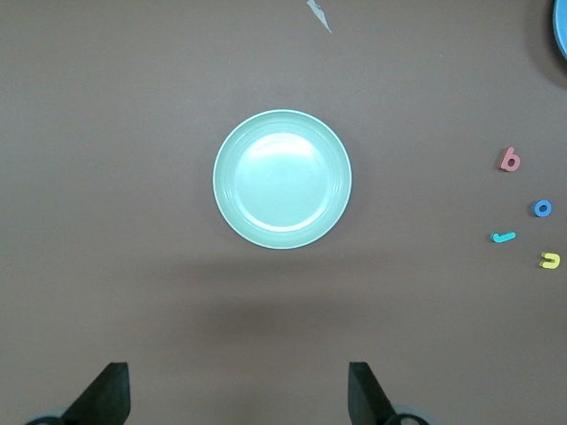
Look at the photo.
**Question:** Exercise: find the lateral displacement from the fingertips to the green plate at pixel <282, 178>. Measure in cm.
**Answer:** 4 centimeters right.

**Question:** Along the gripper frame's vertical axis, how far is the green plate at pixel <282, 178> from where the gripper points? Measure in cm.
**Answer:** 10 centimeters up.

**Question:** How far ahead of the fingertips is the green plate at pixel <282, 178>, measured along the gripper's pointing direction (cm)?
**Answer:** 40 centimeters.

